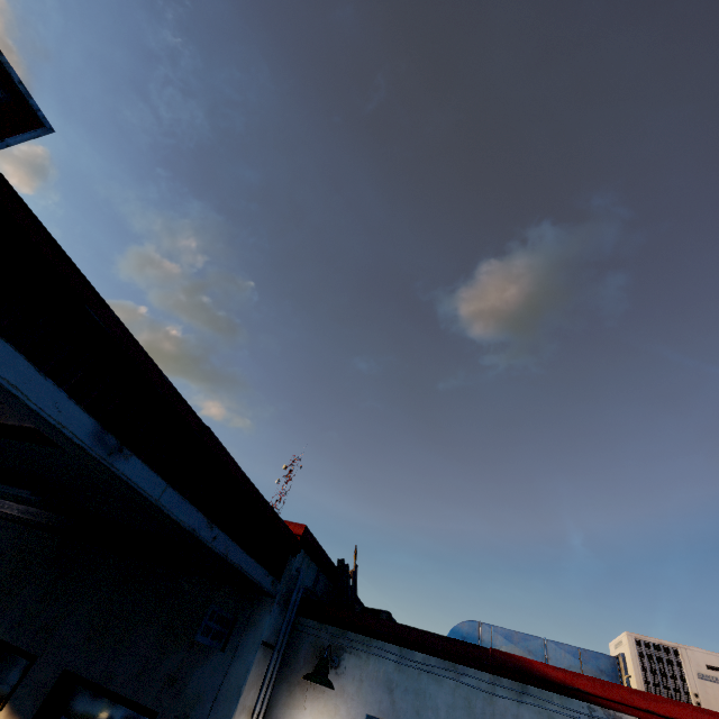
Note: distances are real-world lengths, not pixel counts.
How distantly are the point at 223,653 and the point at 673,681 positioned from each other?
629cm

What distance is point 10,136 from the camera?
375 centimetres

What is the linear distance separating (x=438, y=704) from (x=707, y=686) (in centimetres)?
376

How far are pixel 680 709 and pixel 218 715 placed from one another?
547cm

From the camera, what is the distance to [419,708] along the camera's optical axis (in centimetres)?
471

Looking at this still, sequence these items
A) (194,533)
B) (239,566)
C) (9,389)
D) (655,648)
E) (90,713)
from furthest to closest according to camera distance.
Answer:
1. (655,648)
2. (90,713)
3. (239,566)
4. (194,533)
5. (9,389)

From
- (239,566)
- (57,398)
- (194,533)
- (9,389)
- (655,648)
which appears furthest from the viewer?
(655,648)

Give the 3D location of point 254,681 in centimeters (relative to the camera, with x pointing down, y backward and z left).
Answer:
(423, -473, 138)

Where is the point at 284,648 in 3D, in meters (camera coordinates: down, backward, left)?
(4.39, -5.46, 1.13)

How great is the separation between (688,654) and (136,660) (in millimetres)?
7852

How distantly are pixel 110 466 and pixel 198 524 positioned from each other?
49.9 inches

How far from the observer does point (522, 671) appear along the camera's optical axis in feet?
15.4

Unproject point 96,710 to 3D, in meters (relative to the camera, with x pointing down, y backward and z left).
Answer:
(4.59, -4.70, 3.44)

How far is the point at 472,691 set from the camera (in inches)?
186

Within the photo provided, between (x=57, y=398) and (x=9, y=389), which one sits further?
(x=57, y=398)

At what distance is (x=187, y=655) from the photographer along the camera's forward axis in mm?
4891

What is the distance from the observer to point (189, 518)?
356 cm

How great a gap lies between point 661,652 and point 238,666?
19.9 feet

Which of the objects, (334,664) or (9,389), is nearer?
(9,389)

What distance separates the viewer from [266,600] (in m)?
5.18

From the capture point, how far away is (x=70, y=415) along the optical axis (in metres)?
2.50

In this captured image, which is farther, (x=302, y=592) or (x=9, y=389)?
(x=302, y=592)

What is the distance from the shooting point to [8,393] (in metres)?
2.20
